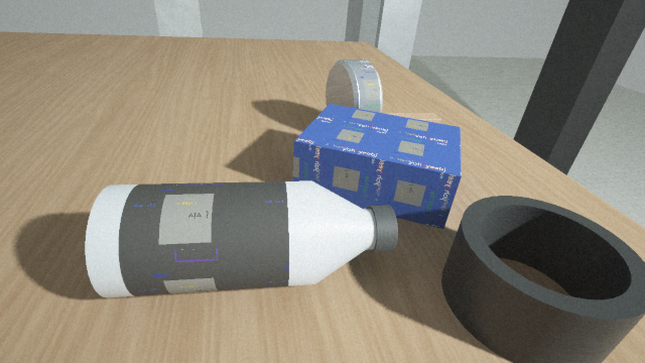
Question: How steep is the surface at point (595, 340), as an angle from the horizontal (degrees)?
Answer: 90

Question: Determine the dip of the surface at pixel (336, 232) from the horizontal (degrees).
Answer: 57

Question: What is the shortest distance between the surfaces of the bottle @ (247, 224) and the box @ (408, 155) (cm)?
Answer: 4.2

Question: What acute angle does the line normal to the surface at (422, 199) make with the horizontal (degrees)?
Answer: 0

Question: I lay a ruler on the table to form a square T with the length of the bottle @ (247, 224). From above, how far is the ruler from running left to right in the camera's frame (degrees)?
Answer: 80

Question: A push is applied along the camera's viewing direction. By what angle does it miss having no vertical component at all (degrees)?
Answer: 33

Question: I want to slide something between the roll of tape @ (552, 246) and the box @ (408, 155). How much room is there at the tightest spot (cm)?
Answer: 2.4

